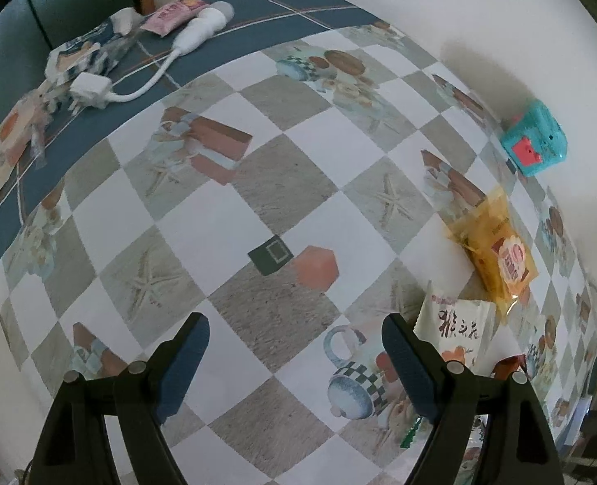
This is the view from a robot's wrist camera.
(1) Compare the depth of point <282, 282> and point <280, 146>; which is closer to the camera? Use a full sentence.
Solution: Looking at point <282, 282> and point <280, 146>, the camera sits closer to point <282, 282>.
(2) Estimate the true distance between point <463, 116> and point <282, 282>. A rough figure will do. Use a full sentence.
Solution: As the crow flies, point <463, 116> to point <282, 282> is 31 centimeters.
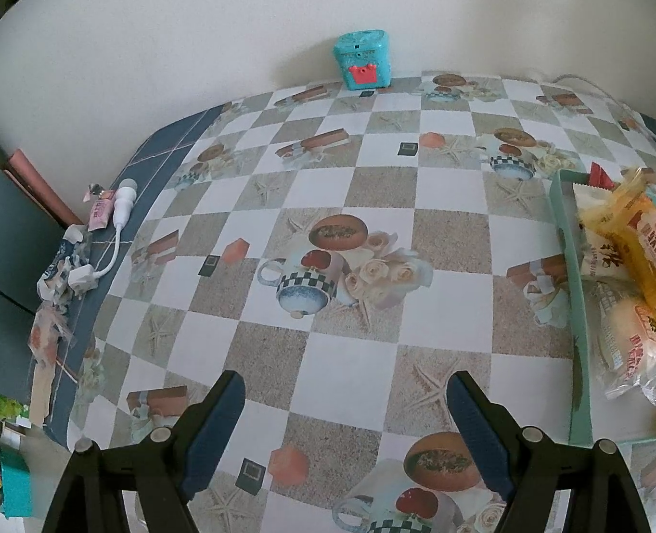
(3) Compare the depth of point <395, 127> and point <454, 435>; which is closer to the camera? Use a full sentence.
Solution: Looking at point <395, 127> and point <454, 435>, the camera sits closer to point <454, 435>.
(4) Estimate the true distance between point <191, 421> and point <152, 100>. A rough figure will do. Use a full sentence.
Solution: As the crow flies, point <191, 421> to point <152, 100> is 79 centimeters.
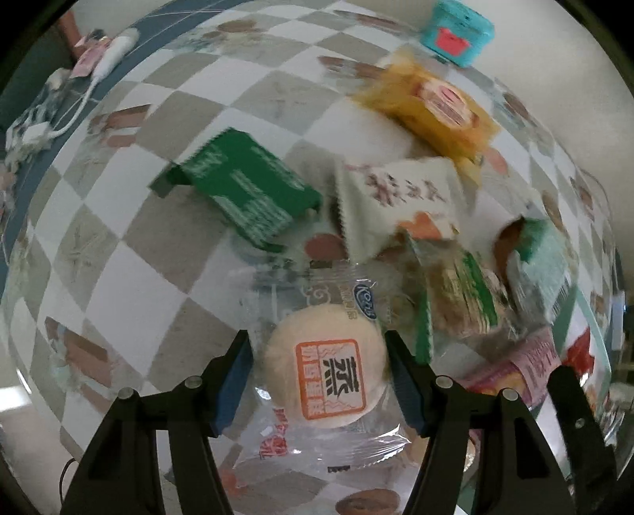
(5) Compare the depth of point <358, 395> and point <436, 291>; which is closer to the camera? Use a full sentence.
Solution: Looking at point <358, 395> and point <436, 291>, the camera sits closer to point <358, 395>.
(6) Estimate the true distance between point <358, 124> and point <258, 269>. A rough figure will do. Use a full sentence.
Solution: As the crow flies, point <358, 124> to point <258, 269> is 13 centimeters.
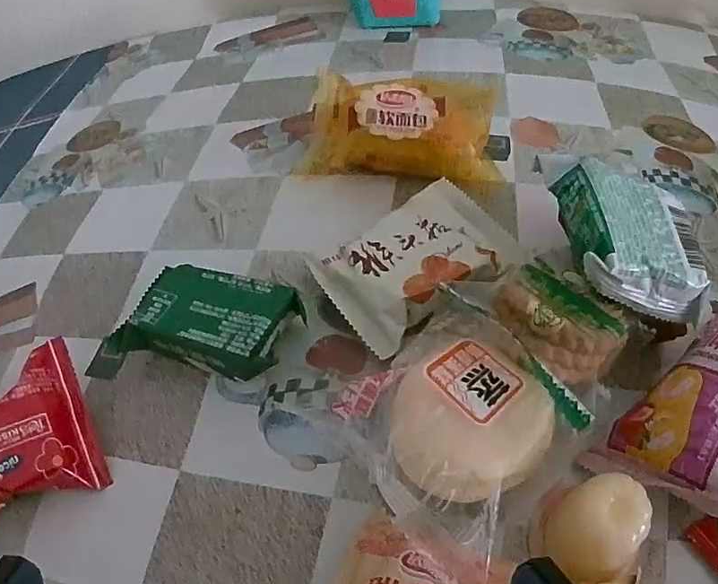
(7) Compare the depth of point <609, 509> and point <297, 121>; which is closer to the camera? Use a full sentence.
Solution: Looking at point <609, 509> and point <297, 121>, the camera sits closer to point <609, 509>.
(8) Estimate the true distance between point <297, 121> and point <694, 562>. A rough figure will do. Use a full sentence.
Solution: As the crow flies, point <297, 121> to point <694, 562> is 34 centimeters.
